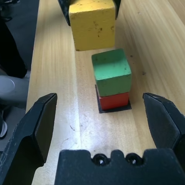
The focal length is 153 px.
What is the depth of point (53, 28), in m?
0.357
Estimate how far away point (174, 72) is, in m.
0.238
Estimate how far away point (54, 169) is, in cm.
19.6
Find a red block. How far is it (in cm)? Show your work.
Location: (114, 100)
Opposite edges: (100, 103), (129, 99)
Size in the image = √((129 - 100)² + (103 - 99)²) = 29 px
Actual size ≈ 4.0 cm
Depth = focal length × actual size / size in the image = 153 × 4.0 / 29 = 21.1 cm
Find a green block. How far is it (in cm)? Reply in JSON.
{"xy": [111, 72], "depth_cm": 17.3}
